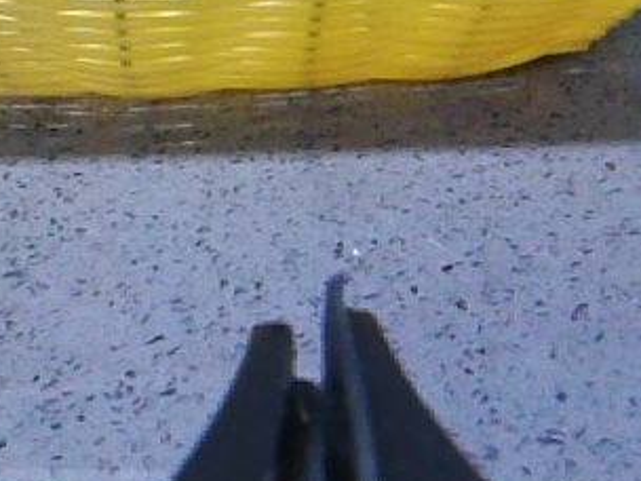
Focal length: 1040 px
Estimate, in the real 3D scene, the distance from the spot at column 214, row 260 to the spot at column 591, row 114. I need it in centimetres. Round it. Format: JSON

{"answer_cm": 11}

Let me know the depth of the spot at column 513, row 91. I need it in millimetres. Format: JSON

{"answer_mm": 277}

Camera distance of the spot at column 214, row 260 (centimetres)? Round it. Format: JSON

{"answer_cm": 23}

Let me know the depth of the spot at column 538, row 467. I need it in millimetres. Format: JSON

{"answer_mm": 184}

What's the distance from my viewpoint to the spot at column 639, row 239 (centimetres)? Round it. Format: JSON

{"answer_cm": 23}

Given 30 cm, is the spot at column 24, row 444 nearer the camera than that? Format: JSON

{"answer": true}

